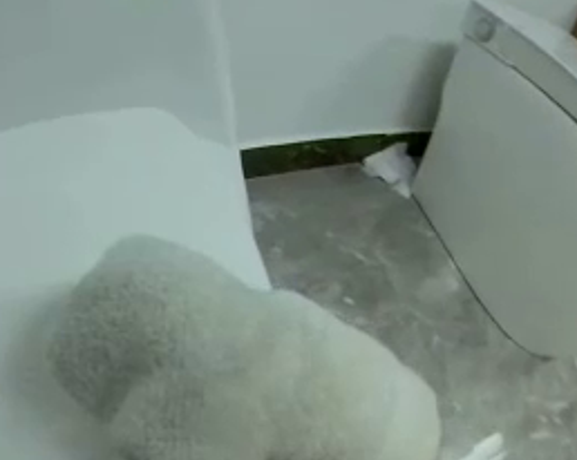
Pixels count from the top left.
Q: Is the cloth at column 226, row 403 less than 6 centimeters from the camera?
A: No.
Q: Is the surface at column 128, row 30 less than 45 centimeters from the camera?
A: Yes.
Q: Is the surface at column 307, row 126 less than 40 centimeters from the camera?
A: No.
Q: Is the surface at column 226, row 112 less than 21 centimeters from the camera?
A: No.
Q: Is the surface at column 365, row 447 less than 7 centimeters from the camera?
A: No.
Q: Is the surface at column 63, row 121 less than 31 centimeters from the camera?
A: Yes.
